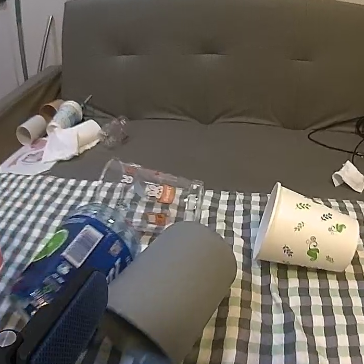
The grey cup seen at (x=170, y=292) appears at a camera distance of 19.3 centimetres.
In this image, the depth of the point at (x=224, y=308) is roughly 24.6 centimetres.
The white leaf-print cup seen at (x=308, y=230) is at a depth of 24.3 centimetres.
Of the two, the grey sofa seen at (x=222, y=73) and the blue-labelled plastic bottle seen at (x=82, y=250), the one nearest the camera is the blue-labelled plastic bottle.
The photo places the point at (x=277, y=172) at a depth of 79.5 centimetres.
Between the point at (x=182, y=321) and the point at (x=324, y=283), the object deeper in the scene is the point at (x=324, y=283).
Measured from the camera, the point at (x=31, y=20) is 117.0 centimetres away.
